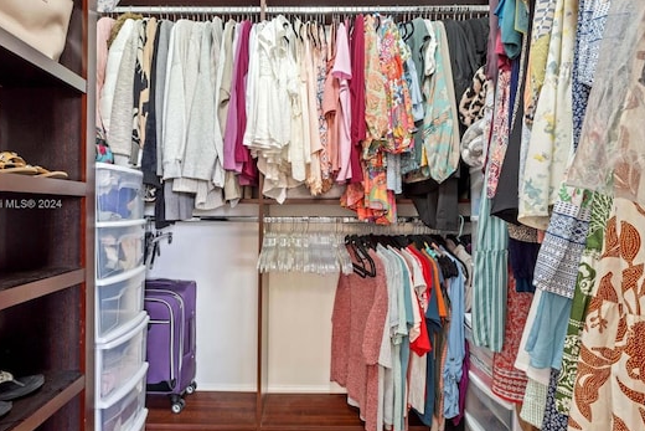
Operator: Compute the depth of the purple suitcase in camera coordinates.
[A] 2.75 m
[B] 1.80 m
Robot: B
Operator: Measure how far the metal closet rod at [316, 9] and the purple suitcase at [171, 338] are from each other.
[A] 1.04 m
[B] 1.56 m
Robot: B
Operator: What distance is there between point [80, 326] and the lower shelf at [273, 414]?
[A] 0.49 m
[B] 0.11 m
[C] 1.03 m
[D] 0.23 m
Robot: C
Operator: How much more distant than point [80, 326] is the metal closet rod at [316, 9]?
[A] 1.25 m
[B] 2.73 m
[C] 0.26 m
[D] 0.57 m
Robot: D
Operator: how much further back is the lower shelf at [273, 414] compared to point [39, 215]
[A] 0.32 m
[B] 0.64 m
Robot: B
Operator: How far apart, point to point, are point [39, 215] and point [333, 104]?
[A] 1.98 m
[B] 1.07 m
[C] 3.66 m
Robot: B
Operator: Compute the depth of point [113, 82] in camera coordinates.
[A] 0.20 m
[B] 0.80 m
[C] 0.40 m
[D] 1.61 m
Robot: D
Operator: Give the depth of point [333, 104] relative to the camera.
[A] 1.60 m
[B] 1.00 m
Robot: A
